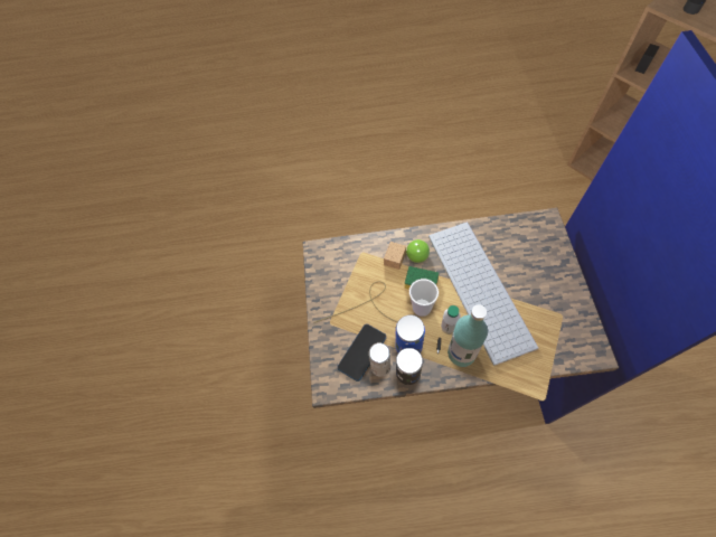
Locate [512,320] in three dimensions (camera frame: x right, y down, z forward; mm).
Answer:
(428, 144, 1249)

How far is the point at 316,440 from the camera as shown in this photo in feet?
6.71

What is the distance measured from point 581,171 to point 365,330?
1965 mm

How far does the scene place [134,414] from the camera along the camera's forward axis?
7.100 feet

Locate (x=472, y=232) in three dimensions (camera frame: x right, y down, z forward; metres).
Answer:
(0.352, -0.112, 1.389)

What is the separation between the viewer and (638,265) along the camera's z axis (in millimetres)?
1164

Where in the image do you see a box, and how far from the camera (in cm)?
(395, 255), 133.9 cm

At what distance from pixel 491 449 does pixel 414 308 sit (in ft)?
3.53

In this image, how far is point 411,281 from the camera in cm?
130.4

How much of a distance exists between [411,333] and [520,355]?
1.062 ft

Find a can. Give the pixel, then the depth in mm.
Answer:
(379, 359), 1105 mm

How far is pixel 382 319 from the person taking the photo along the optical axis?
129.5cm

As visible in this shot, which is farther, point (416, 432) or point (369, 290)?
point (416, 432)

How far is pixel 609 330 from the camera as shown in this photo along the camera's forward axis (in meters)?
1.35

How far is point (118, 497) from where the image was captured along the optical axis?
2000 mm

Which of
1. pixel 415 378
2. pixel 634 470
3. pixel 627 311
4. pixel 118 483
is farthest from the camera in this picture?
pixel 118 483

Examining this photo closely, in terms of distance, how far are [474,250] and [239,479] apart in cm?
146.1

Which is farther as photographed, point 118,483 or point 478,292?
point 118,483

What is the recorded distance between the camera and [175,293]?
2.45 meters

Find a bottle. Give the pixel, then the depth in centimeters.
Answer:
(468, 337), 103.8 centimeters
